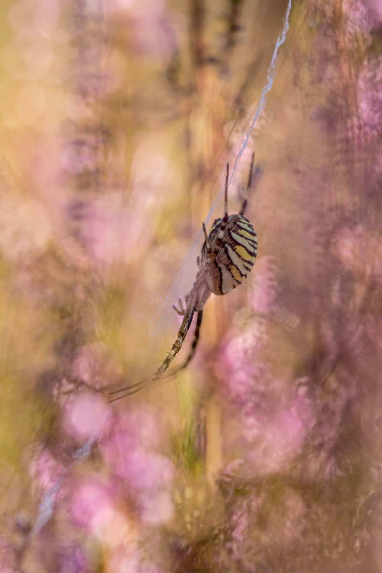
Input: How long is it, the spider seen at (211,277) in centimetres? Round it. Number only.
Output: 4
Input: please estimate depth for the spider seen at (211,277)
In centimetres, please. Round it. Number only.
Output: 8
